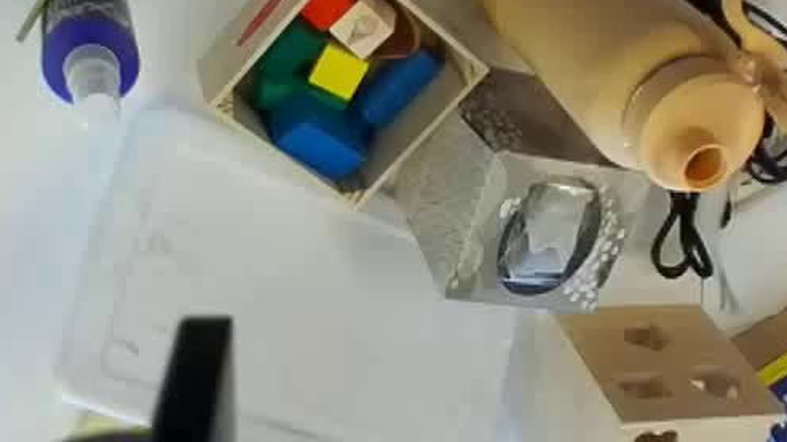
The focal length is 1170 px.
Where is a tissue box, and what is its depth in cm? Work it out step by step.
Position in the image: (519, 203)
Edge pixels: (432, 134), (602, 285)
Size in the image = √((602 - 432)² + (285 - 134)²) = 227 px
Actual size ≈ 15.3 cm
Depth = focal length × actual size / size in the image = 1170 × 15.3 / 227 = 78.9 cm
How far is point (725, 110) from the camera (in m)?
0.596
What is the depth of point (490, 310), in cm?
89.7
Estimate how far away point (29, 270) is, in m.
0.841
